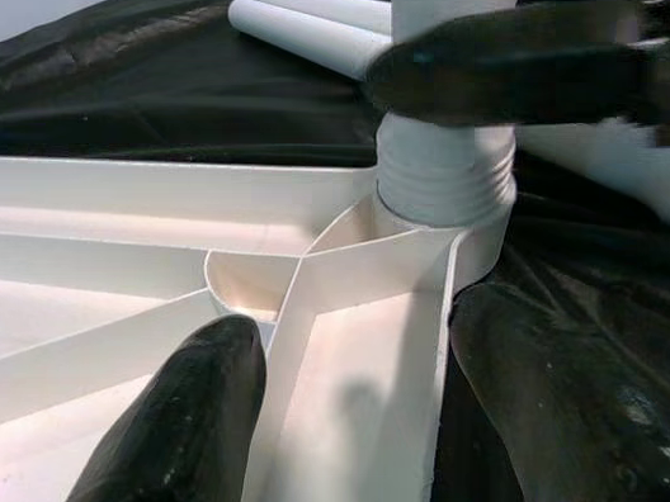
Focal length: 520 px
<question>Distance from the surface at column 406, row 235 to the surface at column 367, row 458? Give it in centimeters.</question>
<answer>~7.4cm</answer>
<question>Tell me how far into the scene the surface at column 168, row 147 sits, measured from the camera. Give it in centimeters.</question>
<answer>~29.8cm</answer>
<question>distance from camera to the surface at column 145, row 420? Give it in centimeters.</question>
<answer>~6.3cm</answer>
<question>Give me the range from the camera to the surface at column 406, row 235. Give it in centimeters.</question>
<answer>~17.9cm</answer>
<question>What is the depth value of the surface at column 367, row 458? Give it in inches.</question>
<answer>~6.0in</answer>
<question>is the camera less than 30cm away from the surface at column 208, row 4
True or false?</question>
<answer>False</answer>
